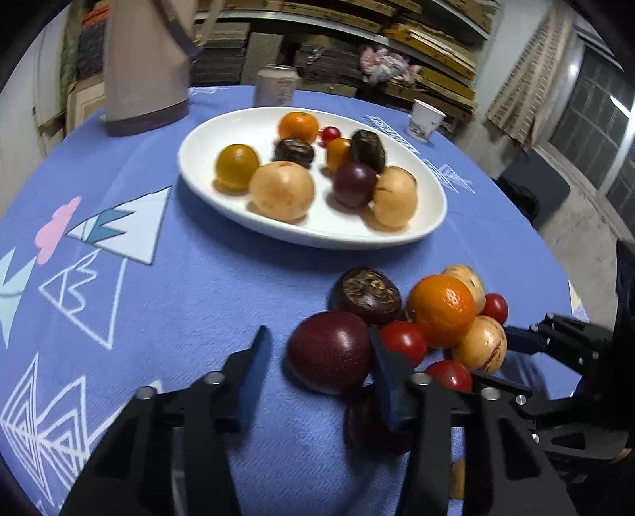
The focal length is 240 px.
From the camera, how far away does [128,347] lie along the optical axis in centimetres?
10.0

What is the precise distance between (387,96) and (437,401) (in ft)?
4.90

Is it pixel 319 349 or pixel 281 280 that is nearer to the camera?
pixel 319 349

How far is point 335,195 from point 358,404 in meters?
0.15

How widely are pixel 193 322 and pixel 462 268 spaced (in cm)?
18.5

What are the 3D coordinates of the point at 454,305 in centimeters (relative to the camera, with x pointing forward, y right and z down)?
(11.9, 7.5, 1.9)

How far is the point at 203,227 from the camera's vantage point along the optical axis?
0.16m

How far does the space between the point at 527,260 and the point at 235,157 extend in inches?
15.34

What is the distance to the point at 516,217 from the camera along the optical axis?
350 mm

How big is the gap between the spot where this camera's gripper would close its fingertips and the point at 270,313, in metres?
0.03

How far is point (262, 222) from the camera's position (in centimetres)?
12.7

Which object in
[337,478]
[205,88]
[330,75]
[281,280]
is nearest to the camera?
[337,478]

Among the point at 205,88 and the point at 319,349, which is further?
the point at 205,88

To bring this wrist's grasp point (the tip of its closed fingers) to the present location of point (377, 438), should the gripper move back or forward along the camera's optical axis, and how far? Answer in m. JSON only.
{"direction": "back", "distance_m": 0.043}

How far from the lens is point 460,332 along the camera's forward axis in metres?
0.12

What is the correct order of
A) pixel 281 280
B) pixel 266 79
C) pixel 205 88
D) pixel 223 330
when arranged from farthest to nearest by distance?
pixel 205 88, pixel 266 79, pixel 281 280, pixel 223 330

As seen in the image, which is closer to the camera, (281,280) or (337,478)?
(337,478)

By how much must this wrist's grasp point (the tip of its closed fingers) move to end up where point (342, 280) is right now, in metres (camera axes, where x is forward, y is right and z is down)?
(0.011, 0.014, -0.029)

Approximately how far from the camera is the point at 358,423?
0.09 m

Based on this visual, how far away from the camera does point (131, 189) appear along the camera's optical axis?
17.2 cm

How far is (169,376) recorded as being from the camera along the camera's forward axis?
0.10 meters

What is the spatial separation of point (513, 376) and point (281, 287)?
0.666 feet

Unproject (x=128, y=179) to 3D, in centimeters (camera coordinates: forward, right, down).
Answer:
(17.9, -19.3, -9.2)

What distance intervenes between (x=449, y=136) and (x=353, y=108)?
1.37 metres

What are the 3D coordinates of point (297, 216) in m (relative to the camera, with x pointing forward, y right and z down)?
(0.162, -0.014, -0.036)

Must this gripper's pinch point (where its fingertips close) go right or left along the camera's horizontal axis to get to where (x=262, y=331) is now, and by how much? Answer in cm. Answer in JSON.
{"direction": "left", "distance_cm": 2.6}

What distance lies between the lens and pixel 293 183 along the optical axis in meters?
0.15
